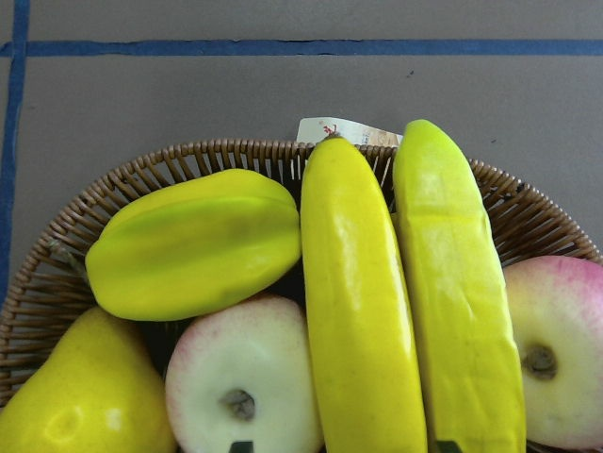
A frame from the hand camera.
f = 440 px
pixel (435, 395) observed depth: 15.0 cm
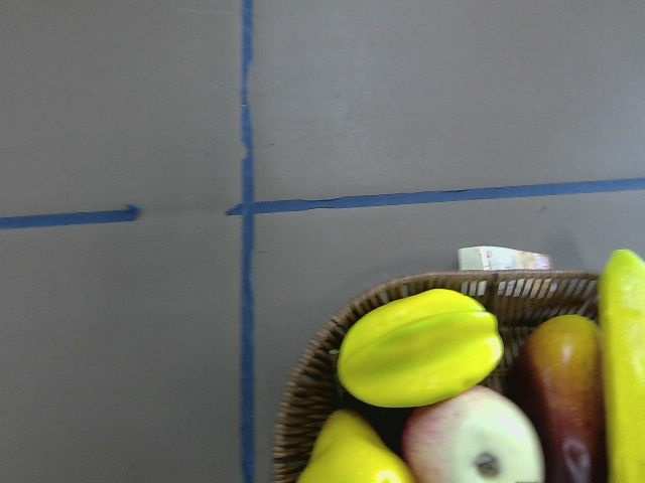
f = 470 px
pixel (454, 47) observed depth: 43.3 cm
